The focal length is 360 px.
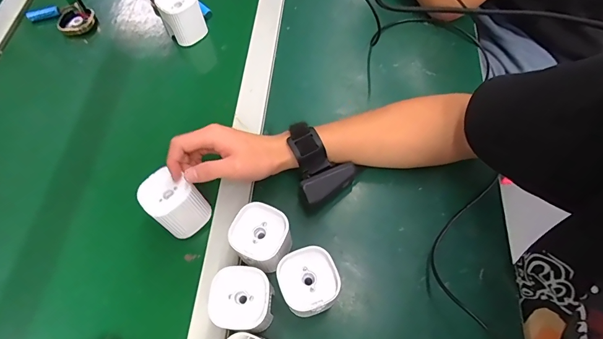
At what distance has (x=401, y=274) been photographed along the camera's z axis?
394 millimetres

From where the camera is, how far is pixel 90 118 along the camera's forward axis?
52.0 cm

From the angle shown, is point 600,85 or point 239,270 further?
point 239,270

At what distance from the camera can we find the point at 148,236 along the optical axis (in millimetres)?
430

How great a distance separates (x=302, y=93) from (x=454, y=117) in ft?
0.70

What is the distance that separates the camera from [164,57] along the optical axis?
22.31 inches

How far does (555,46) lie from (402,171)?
48.8 cm

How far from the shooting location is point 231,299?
1.089 ft

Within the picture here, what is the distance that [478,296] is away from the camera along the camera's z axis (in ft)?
1.25

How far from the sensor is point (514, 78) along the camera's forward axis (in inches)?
13.27

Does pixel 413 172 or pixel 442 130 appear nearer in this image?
pixel 442 130

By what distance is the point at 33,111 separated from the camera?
58.0 cm

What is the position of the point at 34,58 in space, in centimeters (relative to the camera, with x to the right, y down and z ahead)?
(-44.2, -18.4, 59.0)

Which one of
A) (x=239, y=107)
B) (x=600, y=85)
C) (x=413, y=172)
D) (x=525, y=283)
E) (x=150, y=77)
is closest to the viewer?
(x=600, y=85)

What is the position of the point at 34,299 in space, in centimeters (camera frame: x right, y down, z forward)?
(-29.8, 14.5, 39.4)

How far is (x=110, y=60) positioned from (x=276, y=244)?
447 mm

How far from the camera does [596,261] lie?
0.27m

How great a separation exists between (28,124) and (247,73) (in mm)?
374

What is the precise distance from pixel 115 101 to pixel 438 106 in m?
0.45

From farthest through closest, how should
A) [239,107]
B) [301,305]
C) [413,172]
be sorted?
[239,107] > [413,172] > [301,305]

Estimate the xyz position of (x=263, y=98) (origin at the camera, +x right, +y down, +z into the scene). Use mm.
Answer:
(-54, -100, 505)

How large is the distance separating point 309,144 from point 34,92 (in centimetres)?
49.1

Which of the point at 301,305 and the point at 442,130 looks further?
the point at 442,130
